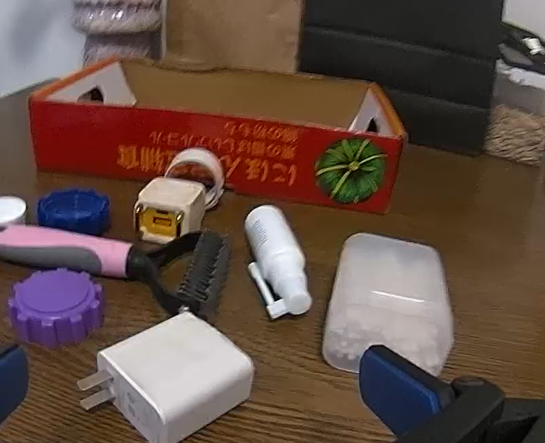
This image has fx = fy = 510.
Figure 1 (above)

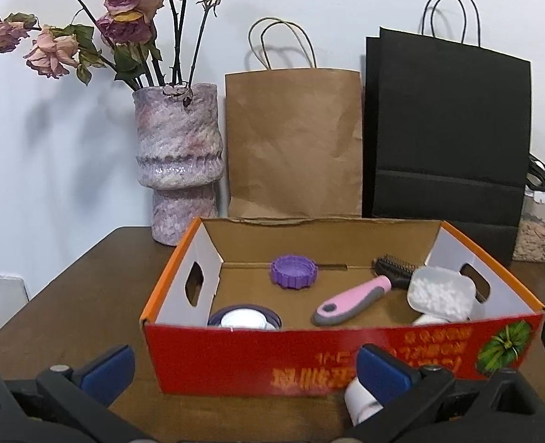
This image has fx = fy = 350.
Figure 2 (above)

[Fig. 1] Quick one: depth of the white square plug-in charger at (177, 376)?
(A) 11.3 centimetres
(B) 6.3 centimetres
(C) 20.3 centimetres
(C) 20.3 centimetres
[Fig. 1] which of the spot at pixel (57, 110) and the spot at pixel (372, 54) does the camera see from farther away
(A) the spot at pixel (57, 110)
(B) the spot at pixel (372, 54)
(B) the spot at pixel (372, 54)
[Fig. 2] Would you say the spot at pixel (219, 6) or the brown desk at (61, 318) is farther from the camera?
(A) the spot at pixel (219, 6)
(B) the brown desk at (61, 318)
(A) the spot at pixel (219, 6)
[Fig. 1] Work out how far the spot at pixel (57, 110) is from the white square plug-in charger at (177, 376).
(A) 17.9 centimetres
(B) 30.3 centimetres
(B) 30.3 centimetres
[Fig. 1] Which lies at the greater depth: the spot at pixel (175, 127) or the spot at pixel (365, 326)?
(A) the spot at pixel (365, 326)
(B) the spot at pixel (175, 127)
(B) the spot at pixel (175, 127)
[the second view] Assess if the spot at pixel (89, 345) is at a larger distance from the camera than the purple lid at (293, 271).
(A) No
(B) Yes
(A) No
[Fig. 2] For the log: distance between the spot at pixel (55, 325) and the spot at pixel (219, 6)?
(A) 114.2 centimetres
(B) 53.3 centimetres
(B) 53.3 centimetres
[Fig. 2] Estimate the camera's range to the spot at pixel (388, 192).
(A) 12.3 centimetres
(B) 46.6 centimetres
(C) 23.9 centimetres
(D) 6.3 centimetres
(B) 46.6 centimetres
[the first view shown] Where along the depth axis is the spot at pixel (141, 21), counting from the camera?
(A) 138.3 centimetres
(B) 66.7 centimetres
(B) 66.7 centimetres
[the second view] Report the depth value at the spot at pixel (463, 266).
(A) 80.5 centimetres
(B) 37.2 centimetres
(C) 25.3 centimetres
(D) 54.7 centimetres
(B) 37.2 centimetres
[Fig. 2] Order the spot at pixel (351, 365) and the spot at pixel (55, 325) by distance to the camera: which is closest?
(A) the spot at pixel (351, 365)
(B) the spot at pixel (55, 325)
(A) the spot at pixel (351, 365)
